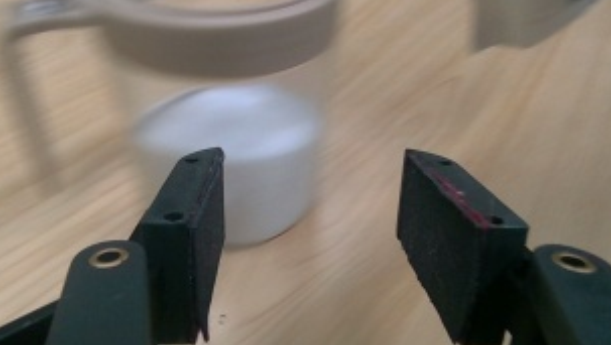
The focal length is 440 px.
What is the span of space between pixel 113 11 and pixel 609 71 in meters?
0.309

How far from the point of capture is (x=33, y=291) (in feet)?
0.487

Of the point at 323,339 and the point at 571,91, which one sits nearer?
the point at 323,339

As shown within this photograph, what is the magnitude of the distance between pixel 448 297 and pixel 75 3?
0.117 m

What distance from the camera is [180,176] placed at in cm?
8.5

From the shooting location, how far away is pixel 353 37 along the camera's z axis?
30.7 cm

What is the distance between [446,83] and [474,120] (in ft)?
0.118

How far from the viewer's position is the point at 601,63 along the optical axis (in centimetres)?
30.2

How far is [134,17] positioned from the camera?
0.350 ft

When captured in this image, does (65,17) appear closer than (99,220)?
Yes

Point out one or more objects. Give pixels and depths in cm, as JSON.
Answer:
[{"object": "jar", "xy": [220, 89], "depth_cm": 12.2}]

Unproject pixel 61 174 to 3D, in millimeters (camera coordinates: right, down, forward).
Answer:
(-111, 1, 190)

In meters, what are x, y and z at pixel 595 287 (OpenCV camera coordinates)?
(0.041, 0.016, 0.065)

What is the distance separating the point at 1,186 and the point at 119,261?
157mm

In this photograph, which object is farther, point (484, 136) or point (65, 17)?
point (484, 136)

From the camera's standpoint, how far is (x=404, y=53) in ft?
0.967

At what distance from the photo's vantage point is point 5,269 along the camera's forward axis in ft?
0.503

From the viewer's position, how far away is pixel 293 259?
16.8 centimetres
